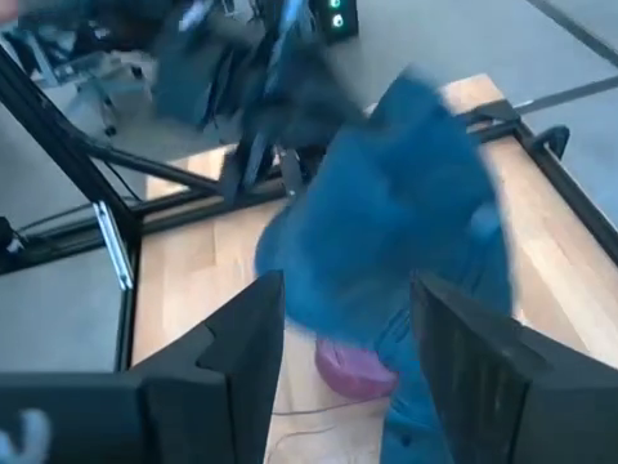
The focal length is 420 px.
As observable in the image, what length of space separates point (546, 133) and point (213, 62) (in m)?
0.656

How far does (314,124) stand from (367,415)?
39.6 centimetres

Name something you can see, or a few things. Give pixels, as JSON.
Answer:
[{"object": "grey-blue hat", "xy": [397, 219]}]

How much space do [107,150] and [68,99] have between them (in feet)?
7.700

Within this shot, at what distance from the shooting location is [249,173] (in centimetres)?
32.7

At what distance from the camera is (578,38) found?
2.263 meters

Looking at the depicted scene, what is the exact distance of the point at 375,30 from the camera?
2.707m

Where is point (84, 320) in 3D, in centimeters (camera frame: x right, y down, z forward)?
(-39.8, 15.6, 73.7)

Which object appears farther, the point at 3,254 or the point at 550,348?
the point at 3,254

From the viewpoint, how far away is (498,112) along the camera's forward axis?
2.565ft

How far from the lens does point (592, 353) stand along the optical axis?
20.63 inches

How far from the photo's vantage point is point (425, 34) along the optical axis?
8.442ft

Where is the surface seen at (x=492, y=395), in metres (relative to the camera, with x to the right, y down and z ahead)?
(0.030, 0.026, 0.068)

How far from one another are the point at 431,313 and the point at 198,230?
0.724 metres

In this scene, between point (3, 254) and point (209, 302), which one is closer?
point (209, 302)

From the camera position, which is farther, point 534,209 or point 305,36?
point 534,209

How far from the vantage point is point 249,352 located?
0.072 meters

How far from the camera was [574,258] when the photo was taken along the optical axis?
59.9cm
